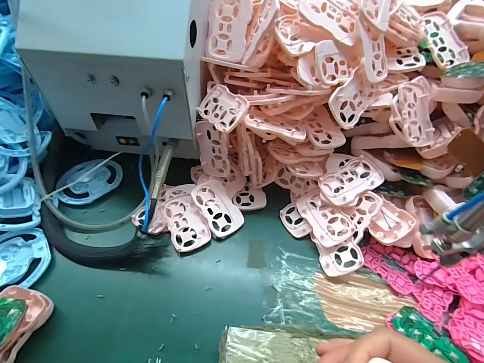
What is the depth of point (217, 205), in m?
0.39
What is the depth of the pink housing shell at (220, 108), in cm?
36.7
